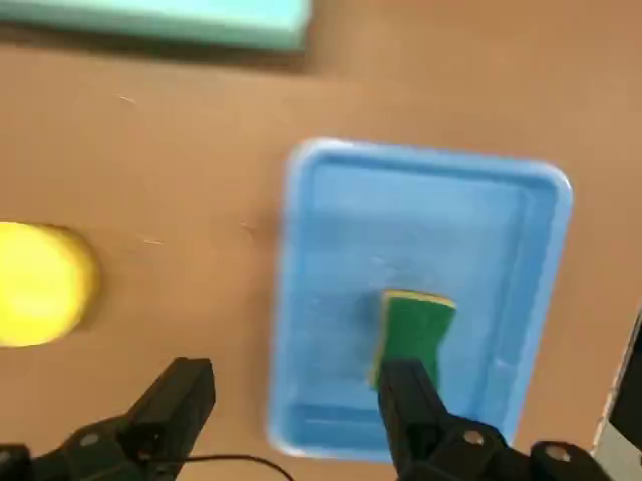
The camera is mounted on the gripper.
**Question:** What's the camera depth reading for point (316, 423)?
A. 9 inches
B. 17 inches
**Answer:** B

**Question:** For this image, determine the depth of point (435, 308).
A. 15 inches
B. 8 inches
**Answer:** A

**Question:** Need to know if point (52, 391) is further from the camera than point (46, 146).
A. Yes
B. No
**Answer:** A

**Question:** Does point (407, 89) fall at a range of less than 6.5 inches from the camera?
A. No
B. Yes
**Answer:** A

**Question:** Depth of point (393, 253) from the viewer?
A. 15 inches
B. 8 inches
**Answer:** A

